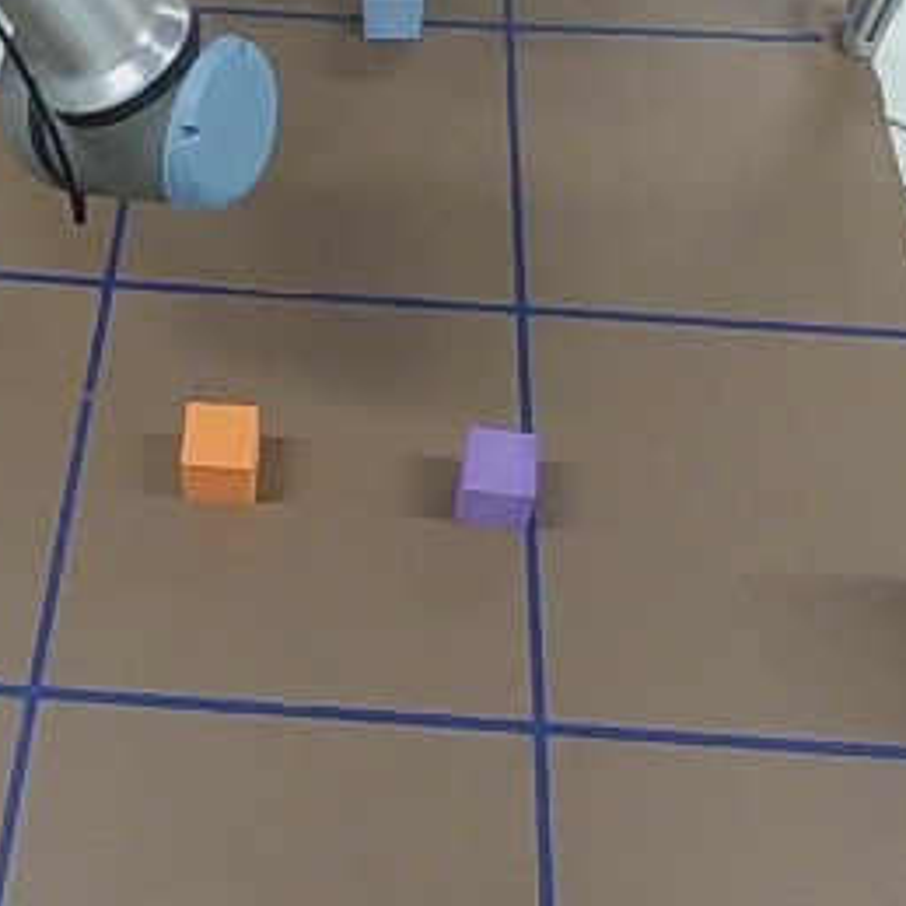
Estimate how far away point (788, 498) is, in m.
1.12
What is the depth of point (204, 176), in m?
0.85
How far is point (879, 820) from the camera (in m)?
0.96
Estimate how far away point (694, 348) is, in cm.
120.9
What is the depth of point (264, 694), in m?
1.02
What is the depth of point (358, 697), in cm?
101.6
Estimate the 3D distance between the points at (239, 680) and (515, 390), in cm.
36.9
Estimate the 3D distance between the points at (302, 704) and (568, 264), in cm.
51.2
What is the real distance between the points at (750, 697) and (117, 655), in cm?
50.2
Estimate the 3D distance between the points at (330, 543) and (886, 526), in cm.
47.5
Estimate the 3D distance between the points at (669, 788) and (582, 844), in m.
0.08
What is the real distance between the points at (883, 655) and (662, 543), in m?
0.19
